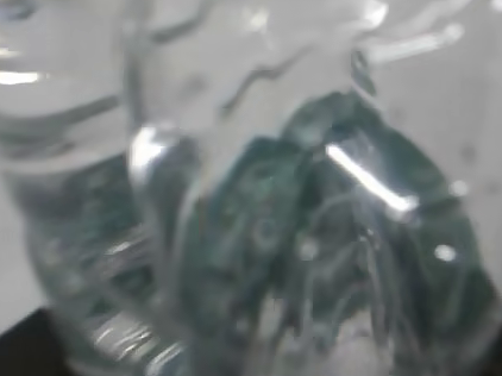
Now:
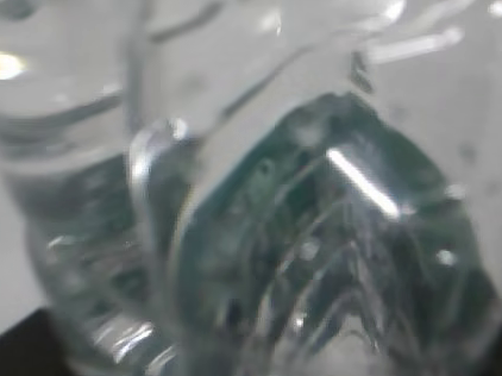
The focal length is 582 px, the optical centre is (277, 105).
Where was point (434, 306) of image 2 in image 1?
on the gripper
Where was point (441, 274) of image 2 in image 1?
on the gripper
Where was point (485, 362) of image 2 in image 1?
on the gripper
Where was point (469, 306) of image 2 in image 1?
on the gripper
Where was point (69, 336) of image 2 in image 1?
on the gripper
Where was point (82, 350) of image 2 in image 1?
on the gripper
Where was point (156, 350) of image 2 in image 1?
on the gripper
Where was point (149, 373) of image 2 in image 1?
on the gripper
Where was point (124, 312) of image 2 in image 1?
on the gripper
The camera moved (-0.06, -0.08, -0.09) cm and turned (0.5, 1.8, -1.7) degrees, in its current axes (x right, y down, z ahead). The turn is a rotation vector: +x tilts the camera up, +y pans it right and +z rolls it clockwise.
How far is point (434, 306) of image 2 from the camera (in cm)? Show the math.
Same point in image 1: it moves with the camera, so can't triangulate
Depth ~ 8.5 cm
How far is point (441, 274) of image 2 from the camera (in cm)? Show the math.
Same point in image 1: it moves with the camera, so can't triangulate
Depth ~ 9.2 cm
